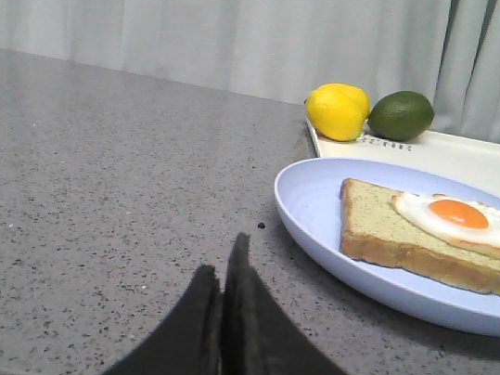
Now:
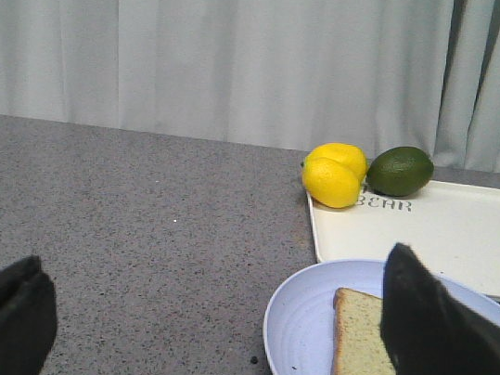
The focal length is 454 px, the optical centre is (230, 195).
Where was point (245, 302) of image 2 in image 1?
[250, 189]
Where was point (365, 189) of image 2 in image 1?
[365, 132]
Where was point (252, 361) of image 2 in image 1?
[260, 226]
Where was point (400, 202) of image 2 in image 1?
[400, 145]
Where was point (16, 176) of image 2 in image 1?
[14, 89]
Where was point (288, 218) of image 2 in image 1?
[290, 144]
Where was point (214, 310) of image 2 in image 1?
[220, 191]
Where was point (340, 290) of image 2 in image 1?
[348, 180]
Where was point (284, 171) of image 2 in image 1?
[285, 115]
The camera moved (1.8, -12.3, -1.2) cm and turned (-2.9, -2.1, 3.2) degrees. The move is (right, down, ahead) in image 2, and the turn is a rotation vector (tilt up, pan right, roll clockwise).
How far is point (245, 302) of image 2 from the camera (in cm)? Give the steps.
In image 1: (250, 189)
Lens distortion: small
Without the rotation = (250, 189) rotated by (2.9, 2.1, -3.2) degrees = (266, 164)
Disparity in y = 164 - 302 = -138 px
Pixels from centre = 164 - 195 = -31 px
Depth = (focal length · move down - pixels from centre · move ahead) / disparity = (454 · (-12.3) - (-31) · (-1.2)) / (-138) = (-5584.2 - 37.2) / (-138) = -5621.4 / (-138) = 40.7 cm
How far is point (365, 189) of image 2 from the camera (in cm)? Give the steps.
In image 1: (365, 132)
Lens distortion: small
Without the rotation = (365, 132) rotated by (2.9, 2.1, -3.2) degrees = (380, 99)
Disparity in y = 99 - 189 = -90 px
Pixels from centre = 99 - 195 = -96 px
Depth = (focal length · move down - pixels from centre · move ahead) / disparity = (454 · (-12.3) - (-96) · (-1.2)) / (-90) = (-5584.2 - 115.2) / (-90) = -5699.4 / (-90) = 63.3 cm
